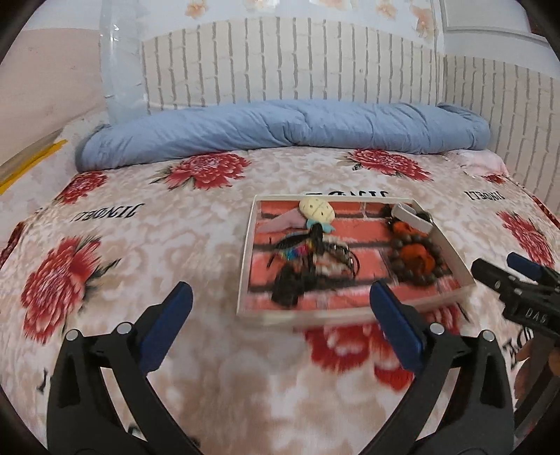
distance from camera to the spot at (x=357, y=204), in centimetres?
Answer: 39.9 cm
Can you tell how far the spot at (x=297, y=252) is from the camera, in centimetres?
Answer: 27.5 cm
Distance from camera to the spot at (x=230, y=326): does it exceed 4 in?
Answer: Yes
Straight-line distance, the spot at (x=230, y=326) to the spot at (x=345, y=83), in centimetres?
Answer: 121.2 cm
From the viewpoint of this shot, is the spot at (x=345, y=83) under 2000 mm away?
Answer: Yes
